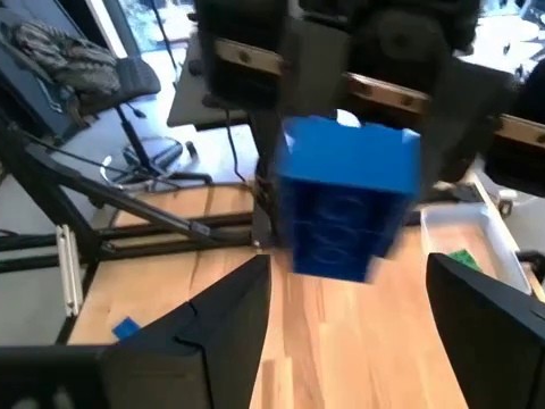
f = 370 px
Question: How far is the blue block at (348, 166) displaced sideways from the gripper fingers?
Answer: Left: 0.3 cm

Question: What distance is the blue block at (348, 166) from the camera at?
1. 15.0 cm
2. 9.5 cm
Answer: 2

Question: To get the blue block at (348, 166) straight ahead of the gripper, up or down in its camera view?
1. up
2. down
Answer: 1

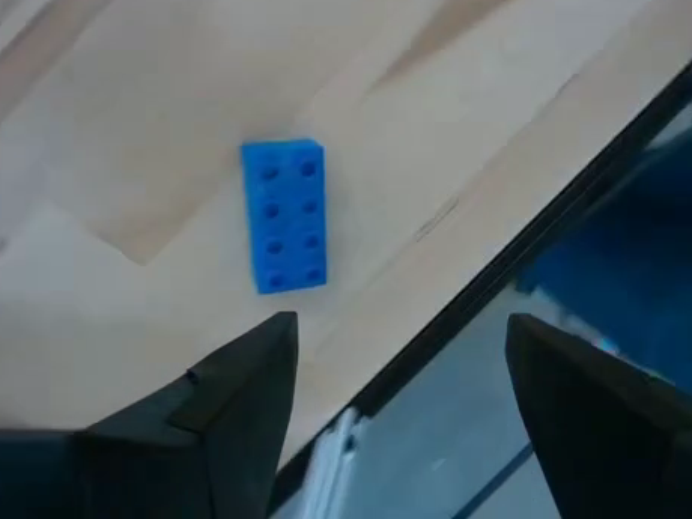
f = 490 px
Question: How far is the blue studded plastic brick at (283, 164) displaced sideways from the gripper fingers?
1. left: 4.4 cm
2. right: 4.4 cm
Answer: 1

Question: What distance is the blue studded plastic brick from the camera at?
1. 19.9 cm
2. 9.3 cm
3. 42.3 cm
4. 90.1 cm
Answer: 1

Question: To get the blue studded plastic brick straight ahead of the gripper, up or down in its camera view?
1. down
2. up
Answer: 2

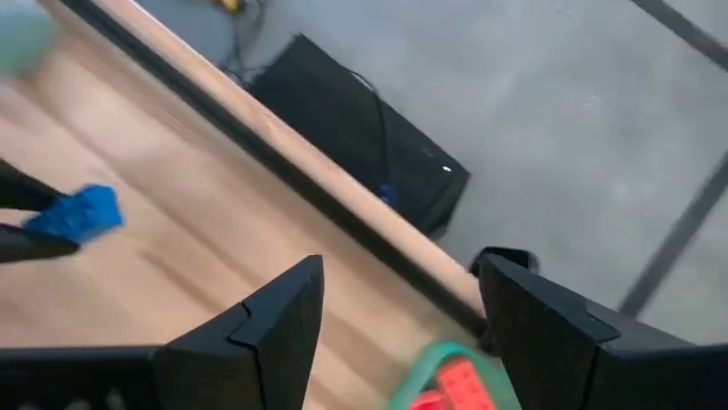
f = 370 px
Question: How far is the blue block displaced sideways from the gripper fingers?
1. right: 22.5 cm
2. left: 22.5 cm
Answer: 2

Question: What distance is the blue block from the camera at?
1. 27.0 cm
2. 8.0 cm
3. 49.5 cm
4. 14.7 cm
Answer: 1

